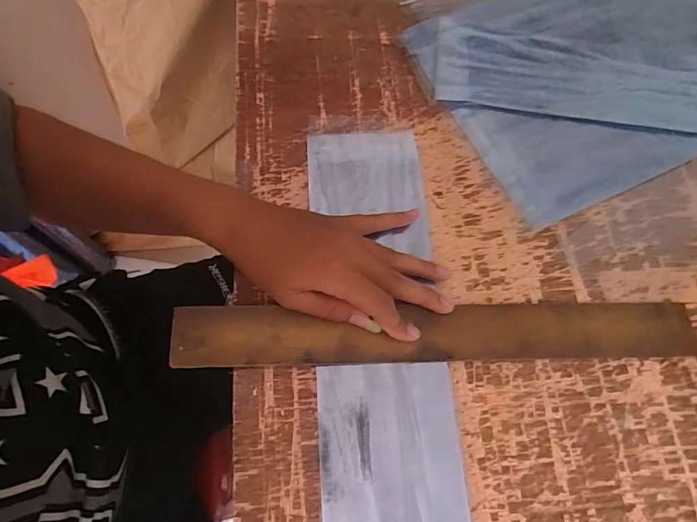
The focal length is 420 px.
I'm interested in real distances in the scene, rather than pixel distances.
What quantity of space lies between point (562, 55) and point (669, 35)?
0.140 meters

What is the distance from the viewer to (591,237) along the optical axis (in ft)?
1.316

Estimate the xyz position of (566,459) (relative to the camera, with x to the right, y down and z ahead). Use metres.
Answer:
(0.167, 0.153, 0.325)

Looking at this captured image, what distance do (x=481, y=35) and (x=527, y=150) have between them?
0.475 feet

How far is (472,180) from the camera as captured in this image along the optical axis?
1.352 feet

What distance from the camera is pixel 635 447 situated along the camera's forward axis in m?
0.334

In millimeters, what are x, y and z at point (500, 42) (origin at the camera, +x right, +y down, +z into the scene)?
(164, -237, 462)

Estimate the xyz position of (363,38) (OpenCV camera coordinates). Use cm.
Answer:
(1.7, -25.2, 47.5)

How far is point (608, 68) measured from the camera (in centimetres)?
46.9

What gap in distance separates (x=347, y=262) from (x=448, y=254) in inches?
4.65

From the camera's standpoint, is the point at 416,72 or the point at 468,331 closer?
the point at 468,331

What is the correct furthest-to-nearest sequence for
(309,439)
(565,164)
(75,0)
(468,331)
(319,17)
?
(75,0), (319,17), (565,164), (468,331), (309,439)

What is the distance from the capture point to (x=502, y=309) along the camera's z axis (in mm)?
360

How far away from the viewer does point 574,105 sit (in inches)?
17.59

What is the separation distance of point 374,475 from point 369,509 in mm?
23

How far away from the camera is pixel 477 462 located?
31.8 centimetres

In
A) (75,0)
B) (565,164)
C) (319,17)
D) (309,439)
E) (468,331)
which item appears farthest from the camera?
(75,0)

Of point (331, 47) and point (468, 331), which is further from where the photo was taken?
point (331, 47)

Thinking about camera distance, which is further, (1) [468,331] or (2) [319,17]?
(2) [319,17]

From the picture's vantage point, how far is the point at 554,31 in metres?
0.475

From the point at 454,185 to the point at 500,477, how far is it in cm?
25.3

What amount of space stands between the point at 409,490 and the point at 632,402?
0.651 feet

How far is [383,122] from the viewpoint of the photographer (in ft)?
1.408
